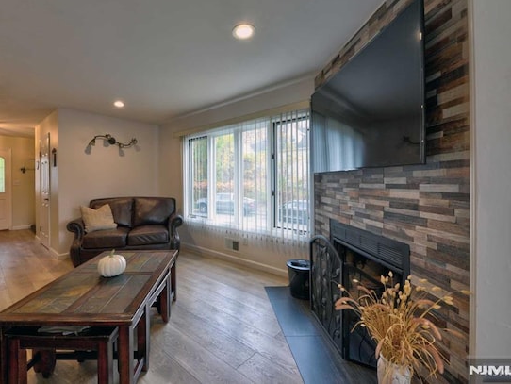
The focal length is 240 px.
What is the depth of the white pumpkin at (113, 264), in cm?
170.3
